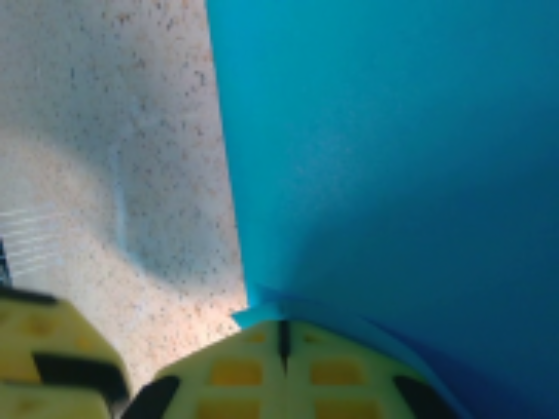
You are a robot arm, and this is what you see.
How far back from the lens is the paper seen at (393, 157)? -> About 61 mm.
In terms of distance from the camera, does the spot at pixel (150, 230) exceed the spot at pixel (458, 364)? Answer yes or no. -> Yes.
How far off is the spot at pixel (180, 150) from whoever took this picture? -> About 114 mm.
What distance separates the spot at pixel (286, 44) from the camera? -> About 73 mm.
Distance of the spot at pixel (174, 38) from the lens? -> About 103 mm.
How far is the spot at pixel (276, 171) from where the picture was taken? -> About 82 mm.
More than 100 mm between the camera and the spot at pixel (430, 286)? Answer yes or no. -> No.
